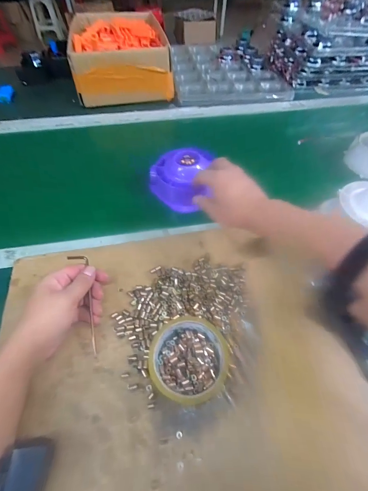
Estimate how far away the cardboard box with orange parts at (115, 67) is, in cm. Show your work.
Edge pixels: (67, 60), (171, 60)
True span ~ 32.8 cm
Span in the image = 171 - 67 = 104 px
Focal length ~ 240 px
Depth = focal length * true span / span in the image = 240 * 32.8 / 104 = 75.7 cm
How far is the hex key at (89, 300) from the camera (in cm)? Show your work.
Edge pixels: (67, 256), (95, 356)
True span ~ 14.0 cm
Span in the image = sqrt((95 - 67)**2 + (356 - 256)**2) = 104 px
Depth = focal length * true span / span in the image = 240 * 14.0 / 104 = 32.3 cm
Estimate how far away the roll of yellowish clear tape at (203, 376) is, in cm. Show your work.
Edge pixels: (189, 316), (189, 406)
True span ~ 10.8 cm
Span in the image = 406 - 316 = 90 px
Depth = focal length * true span / span in the image = 240 * 10.8 / 90 = 28.8 cm
